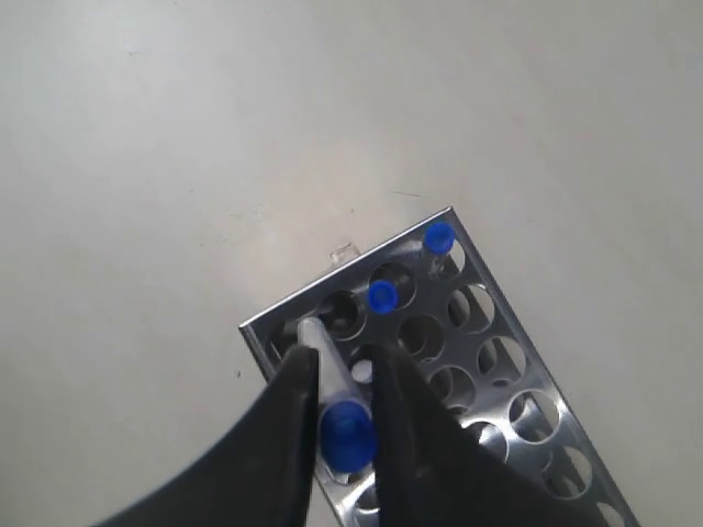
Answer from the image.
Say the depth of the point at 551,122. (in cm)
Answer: ~34.6cm.
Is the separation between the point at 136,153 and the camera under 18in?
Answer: Yes.
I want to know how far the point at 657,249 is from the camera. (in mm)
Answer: ~337mm.
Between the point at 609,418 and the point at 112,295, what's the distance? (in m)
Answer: ~0.298m.
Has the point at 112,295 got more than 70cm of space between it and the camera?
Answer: No.
